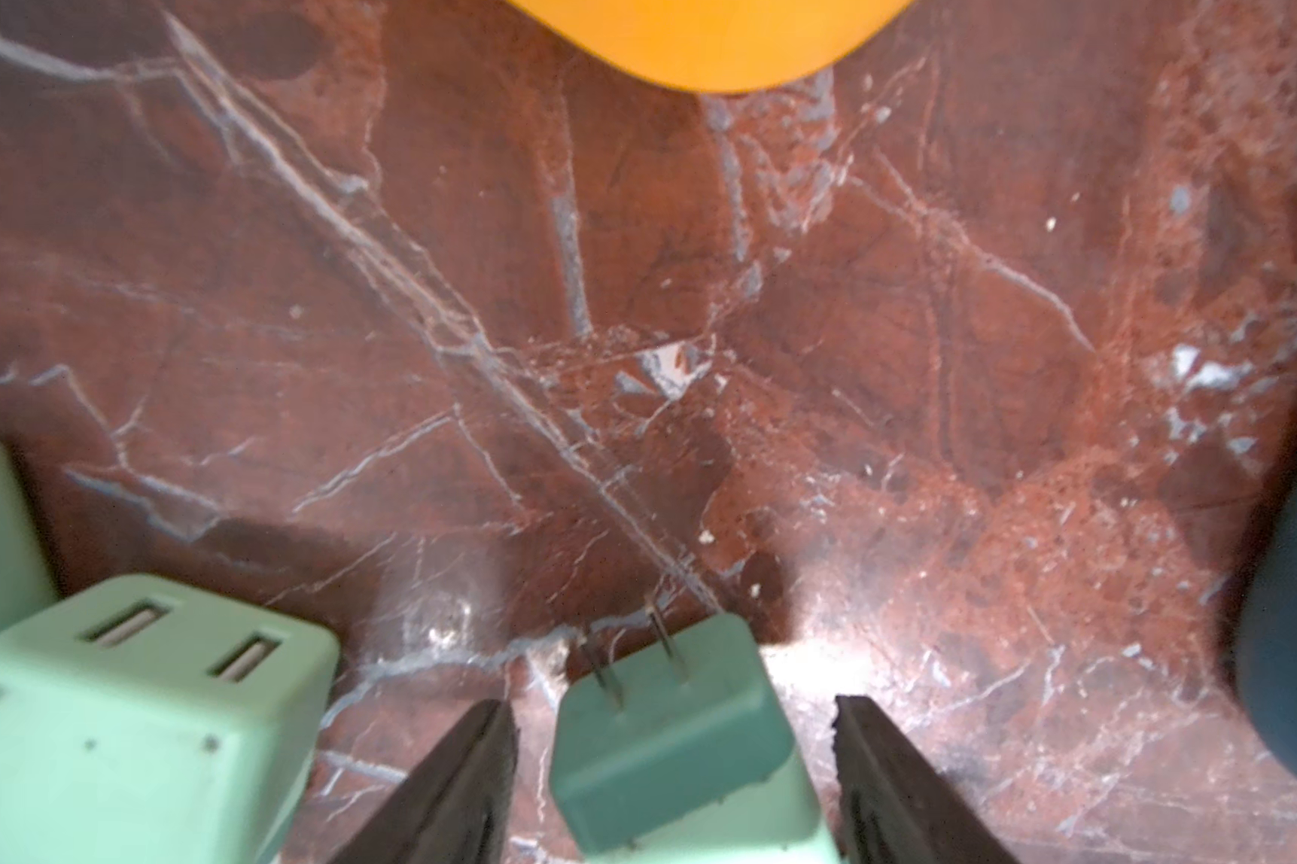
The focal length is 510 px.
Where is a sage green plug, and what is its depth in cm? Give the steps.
Pixel: (680, 740)
Endpoints: (574, 840), (799, 746)
Span in pixels = sqrt((799 - 574)^2 + (840 - 746)^2) = 244 px
Actual span: about 4.0 cm
Distance = focal length * actual span / span in pixels = 510 * 4.0 / 244 = 8.4 cm
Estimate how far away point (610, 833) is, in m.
0.08
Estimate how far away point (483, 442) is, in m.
0.10
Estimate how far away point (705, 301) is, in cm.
9.4
